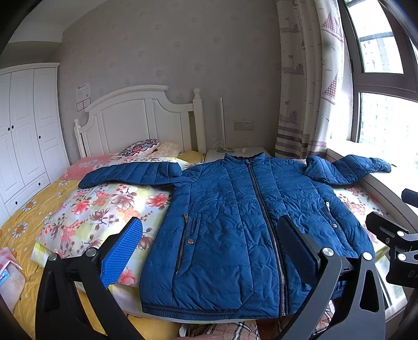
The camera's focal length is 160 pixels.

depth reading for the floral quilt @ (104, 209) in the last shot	39.8 cm
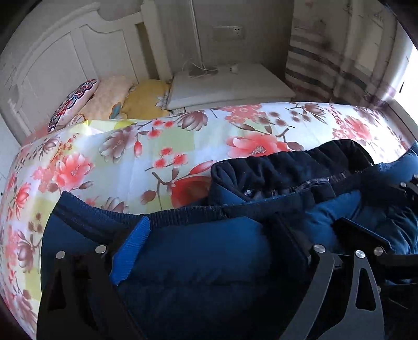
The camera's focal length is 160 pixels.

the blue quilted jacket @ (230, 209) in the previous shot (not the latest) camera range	40.8 cm
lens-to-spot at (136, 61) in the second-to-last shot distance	113.8 cm
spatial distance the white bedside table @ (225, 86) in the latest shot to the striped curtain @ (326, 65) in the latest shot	48.5 cm
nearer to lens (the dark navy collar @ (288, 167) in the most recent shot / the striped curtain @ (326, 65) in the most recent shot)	the dark navy collar
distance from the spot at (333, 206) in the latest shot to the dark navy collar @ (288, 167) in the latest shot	5.9 cm
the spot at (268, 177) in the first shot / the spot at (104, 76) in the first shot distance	177.4 cm
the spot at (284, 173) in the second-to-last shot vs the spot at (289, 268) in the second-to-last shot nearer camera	the spot at (289, 268) in the second-to-last shot
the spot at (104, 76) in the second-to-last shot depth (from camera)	118.4 cm
